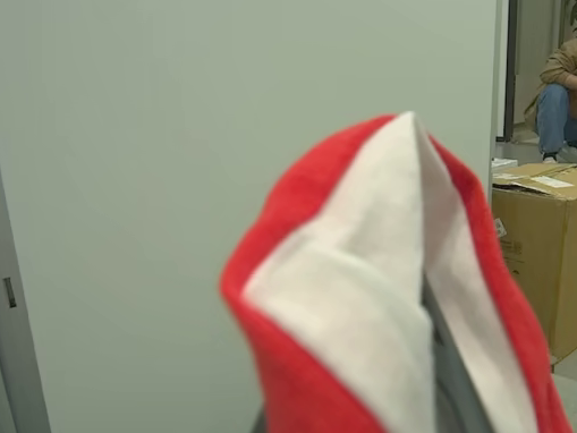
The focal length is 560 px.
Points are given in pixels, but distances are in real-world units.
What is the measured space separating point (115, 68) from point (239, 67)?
0.511 ft

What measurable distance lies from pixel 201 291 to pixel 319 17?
397mm

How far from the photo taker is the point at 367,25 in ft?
2.68

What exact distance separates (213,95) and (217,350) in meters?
0.34

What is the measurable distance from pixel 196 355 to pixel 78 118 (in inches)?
12.87

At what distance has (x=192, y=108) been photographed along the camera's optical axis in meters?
0.68

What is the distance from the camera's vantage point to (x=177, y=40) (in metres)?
0.64

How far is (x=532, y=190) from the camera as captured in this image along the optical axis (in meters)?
1.10

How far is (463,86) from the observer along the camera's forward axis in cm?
98.4

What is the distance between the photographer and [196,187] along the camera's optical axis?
2.307ft

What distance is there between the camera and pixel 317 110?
0.79 metres

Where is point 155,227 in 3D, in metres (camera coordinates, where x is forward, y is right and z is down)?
(0.681, -0.154, 0.013)

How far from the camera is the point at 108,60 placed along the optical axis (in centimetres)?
59.8

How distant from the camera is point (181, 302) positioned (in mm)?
720

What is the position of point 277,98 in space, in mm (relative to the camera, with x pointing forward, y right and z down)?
(742, -12, -155)

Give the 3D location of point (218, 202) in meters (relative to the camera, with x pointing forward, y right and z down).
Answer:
(0.725, -0.086, -0.018)
